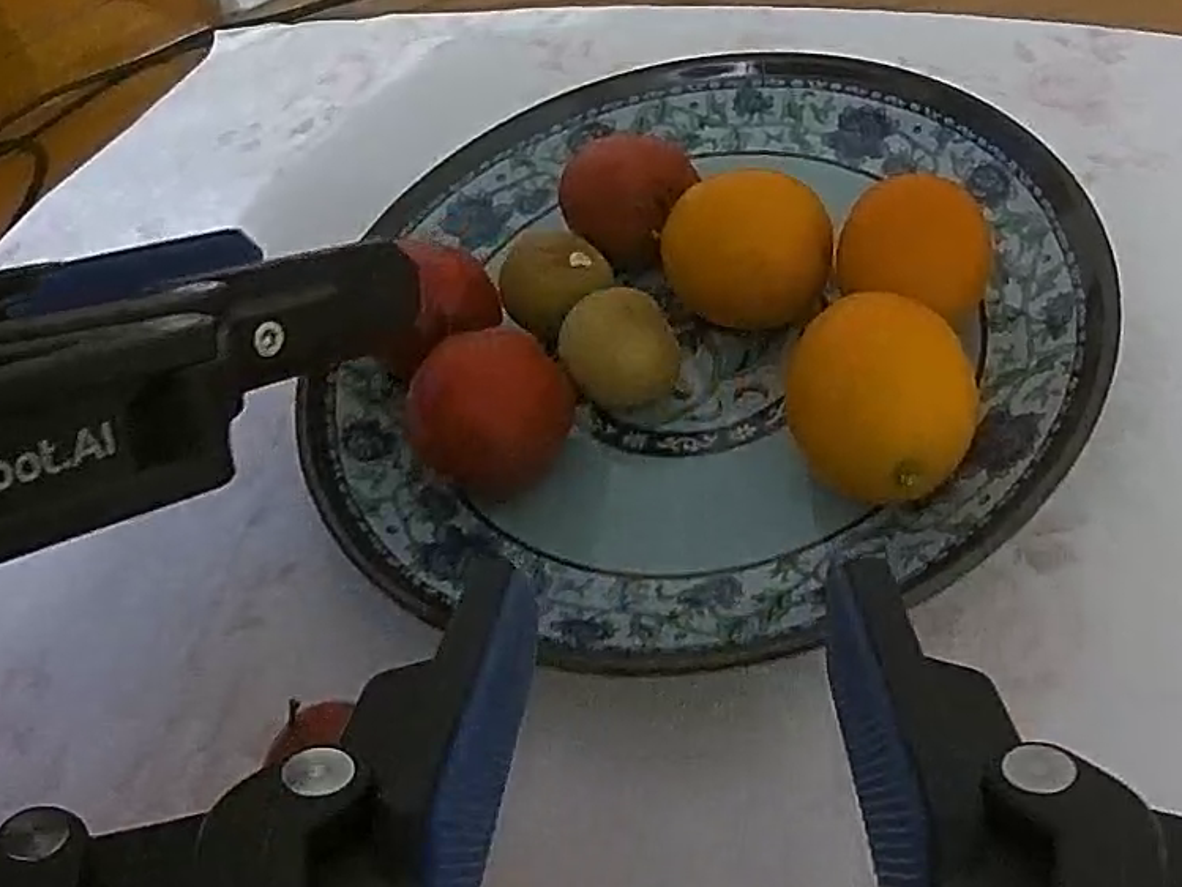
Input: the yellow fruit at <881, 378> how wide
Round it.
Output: About 3 cm.
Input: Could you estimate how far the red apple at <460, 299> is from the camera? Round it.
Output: About 20 cm.
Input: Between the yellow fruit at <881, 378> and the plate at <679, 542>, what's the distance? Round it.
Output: About 5 cm.
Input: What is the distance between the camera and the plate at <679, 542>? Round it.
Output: About 18 cm.
